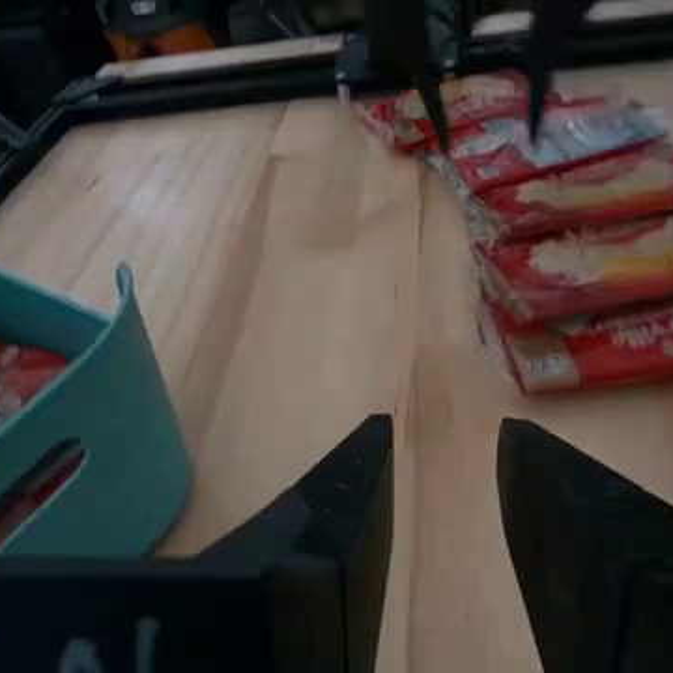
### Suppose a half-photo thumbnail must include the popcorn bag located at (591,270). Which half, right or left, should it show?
right

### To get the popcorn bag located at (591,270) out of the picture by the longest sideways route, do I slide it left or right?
left

